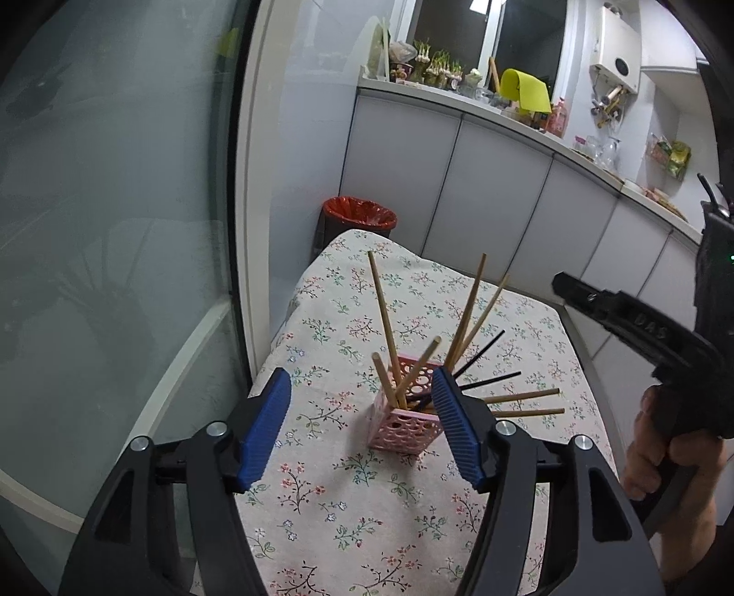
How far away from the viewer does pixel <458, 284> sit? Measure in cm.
roughly 62.1 cm
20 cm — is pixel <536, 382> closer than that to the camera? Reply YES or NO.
NO
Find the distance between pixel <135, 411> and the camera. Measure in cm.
roughly 14.6 cm
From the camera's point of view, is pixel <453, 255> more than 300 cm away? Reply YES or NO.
NO
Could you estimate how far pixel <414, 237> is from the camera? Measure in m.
roughly 1.148 m
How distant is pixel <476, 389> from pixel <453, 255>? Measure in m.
roughly 0.857 m
